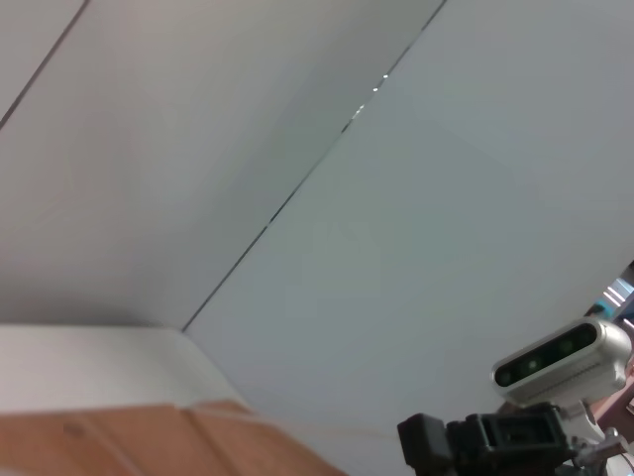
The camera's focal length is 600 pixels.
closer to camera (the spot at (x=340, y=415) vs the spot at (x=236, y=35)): spot at (x=236, y=35)
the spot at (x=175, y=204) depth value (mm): 742
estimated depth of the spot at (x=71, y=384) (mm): 628
